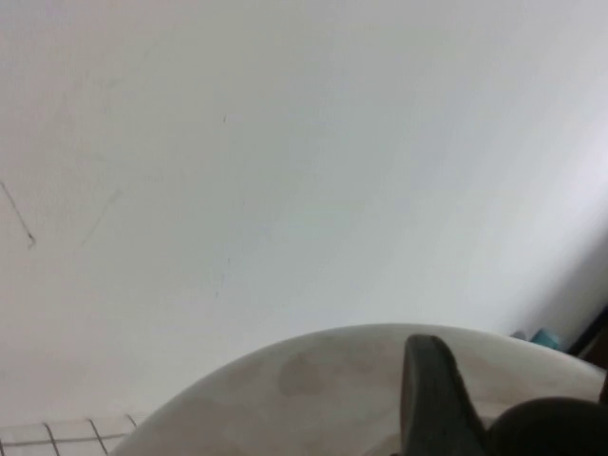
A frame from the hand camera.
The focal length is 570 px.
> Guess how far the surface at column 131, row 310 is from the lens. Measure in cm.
51.8 cm
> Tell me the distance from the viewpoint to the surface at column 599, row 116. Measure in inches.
32.5 in
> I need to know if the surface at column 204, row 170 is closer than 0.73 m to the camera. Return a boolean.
true
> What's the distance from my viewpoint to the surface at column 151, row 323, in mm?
542 mm
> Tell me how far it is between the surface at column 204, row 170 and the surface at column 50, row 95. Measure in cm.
13.2 cm
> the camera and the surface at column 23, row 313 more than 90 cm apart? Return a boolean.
false
